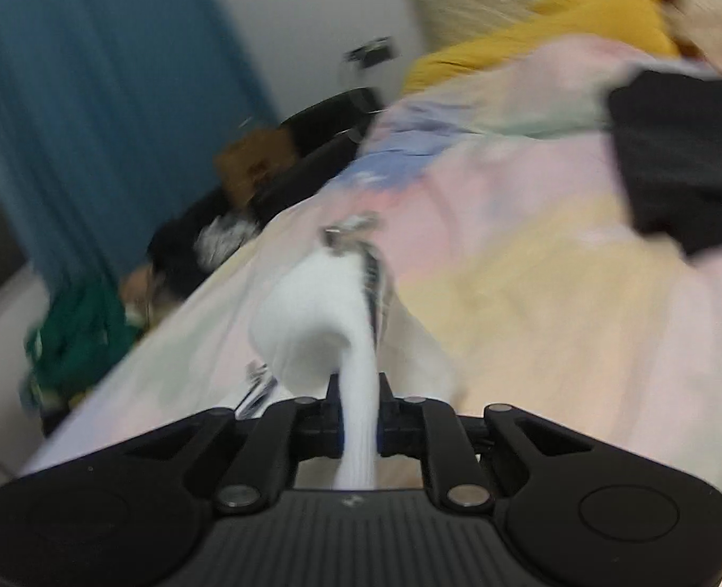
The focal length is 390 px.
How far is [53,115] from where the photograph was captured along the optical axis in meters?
1.153

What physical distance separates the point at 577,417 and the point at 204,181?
6.146ft

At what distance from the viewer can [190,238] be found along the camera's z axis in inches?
50.11

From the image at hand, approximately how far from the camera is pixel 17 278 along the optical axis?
46.12 inches

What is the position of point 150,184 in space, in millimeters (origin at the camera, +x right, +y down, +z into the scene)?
(-941, -491, 1553)

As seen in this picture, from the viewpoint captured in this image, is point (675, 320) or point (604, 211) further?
point (604, 211)

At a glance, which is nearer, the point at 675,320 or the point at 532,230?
the point at 675,320

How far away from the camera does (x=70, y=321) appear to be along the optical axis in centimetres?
106.6

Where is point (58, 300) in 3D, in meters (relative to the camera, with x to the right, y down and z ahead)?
(-1.086, 0.025, 1.118)

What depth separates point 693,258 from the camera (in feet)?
0.838

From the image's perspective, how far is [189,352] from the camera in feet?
1.465

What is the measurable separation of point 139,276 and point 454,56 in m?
1.387

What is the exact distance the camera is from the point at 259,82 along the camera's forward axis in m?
1.888

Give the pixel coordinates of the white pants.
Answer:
(316, 325)

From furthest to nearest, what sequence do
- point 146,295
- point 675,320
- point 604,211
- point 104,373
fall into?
point 146,295 > point 104,373 > point 604,211 > point 675,320

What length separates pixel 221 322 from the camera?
475 millimetres

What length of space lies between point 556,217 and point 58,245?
5.432 ft

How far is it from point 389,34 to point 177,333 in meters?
1.404
